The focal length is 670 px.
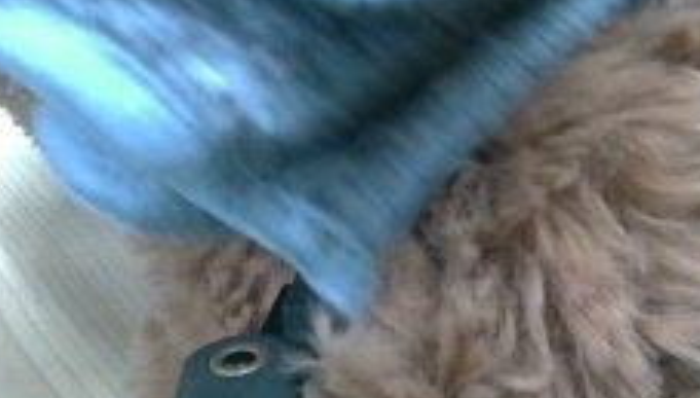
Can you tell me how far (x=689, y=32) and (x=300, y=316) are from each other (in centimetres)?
5.3

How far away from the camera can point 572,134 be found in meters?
0.07

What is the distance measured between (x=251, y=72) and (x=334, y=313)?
32 millimetres

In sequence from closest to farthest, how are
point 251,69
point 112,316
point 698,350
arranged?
point 698,350 < point 251,69 < point 112,316

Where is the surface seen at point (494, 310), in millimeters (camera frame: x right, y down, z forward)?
(15, 11, 67)

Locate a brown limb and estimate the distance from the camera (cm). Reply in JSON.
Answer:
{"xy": [575, 350], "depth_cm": 6.4}

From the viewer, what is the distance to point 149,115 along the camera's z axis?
0.283 ft

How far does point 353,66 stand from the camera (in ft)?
0.28

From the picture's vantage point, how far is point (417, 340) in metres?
0.07

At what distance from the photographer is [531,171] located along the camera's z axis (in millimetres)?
69

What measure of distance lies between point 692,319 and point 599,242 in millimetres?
12

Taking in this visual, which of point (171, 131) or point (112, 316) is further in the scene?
point (112, 316)

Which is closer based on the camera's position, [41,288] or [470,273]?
[470,273]

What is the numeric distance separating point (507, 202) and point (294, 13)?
36 mm

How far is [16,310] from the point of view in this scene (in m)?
0.20

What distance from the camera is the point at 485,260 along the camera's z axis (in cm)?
6.9

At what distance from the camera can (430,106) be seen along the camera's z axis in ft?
0.27

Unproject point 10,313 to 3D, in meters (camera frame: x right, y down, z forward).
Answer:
(-0.094, 0.032, 0.204)
